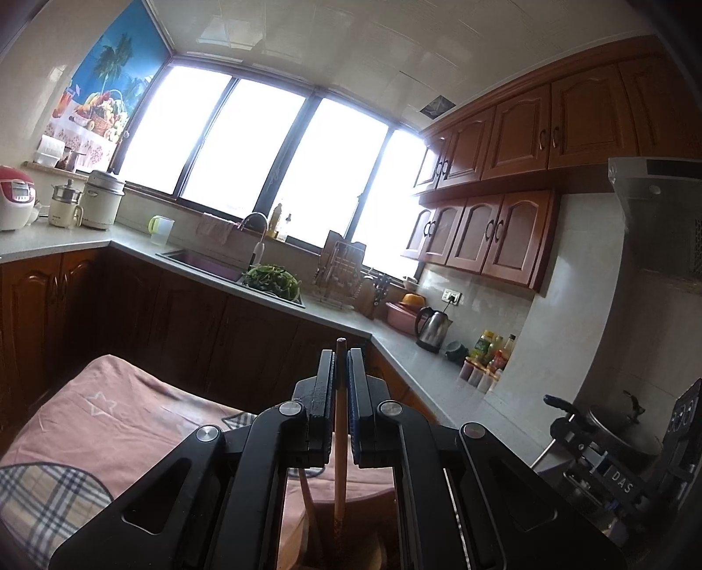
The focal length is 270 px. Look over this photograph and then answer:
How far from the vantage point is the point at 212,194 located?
1745mm

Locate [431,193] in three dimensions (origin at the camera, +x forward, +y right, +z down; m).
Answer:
(1.578, 0.592, -0.602)

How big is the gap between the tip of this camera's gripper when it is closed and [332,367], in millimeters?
22

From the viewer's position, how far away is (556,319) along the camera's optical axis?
2.319ft

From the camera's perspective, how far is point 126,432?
266mm

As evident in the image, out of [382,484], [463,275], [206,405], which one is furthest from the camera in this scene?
[463,275]

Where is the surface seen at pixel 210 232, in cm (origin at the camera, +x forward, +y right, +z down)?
(157.6, -81.4, -35.6)

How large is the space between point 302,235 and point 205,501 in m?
1.937

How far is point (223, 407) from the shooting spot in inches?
18.01

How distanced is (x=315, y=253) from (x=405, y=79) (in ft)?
4.290

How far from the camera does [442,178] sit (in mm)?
1439

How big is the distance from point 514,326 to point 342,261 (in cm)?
104.5

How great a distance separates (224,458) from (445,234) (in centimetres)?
159.8

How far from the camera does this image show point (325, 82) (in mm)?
1620

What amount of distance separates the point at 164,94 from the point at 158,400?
2.359 m

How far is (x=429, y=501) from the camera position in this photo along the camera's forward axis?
0.143 feet

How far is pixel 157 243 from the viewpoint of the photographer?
1.337 m

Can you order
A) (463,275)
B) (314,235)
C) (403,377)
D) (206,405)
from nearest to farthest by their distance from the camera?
(206,405) → (403,377) → (463,275) → (314,235)

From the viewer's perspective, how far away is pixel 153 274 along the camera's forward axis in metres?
1.058

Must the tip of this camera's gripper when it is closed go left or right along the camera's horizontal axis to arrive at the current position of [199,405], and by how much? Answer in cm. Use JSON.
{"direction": "left", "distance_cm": 25.9}

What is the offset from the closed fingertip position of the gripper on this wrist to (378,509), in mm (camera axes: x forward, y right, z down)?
(51, 37, 166)

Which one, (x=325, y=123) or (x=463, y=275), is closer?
(x=463, y=275)

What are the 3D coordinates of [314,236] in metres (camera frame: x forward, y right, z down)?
(1.944, -0.167, -0.373)

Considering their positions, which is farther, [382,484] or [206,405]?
[206,405]

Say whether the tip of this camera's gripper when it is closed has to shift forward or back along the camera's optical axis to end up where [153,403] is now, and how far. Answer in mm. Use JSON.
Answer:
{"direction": "forward", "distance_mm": 233}

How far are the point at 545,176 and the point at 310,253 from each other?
55.77 inches

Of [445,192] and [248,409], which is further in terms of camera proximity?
[445,192]
